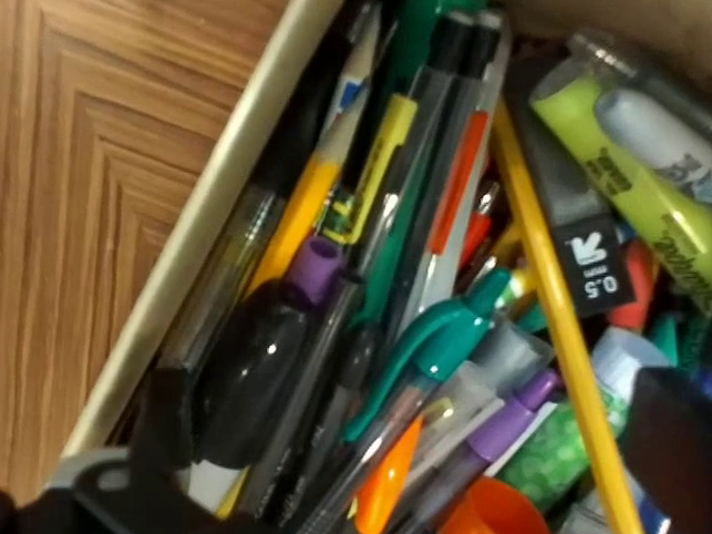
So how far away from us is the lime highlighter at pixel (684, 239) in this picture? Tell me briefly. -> 20.7 centimetres, roughly.
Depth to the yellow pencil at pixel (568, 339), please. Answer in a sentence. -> Its depth is about 21.2 centimetres.
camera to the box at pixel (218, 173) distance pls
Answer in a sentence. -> It's 13.5 centimetres away.
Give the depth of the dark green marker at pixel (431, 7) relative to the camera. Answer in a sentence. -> I'd say 19.0 centimetres.
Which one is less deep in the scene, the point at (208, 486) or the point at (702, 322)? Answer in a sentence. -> The point at (208, 486) is closest.
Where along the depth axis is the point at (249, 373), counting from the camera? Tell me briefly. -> 19.0 centimetres, roughly.
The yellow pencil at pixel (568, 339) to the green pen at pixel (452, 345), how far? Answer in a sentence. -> It comes to 3.0 centimetres.
